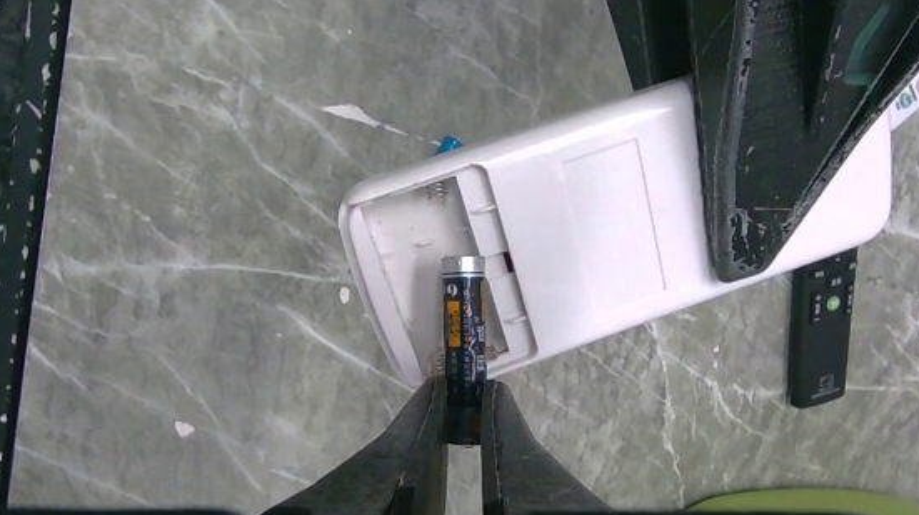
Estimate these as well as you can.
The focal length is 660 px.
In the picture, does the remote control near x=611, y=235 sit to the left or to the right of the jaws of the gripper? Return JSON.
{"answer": "right"}
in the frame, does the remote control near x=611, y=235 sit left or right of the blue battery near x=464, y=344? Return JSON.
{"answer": "right"}
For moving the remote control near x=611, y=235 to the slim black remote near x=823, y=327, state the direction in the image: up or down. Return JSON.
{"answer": "down"}
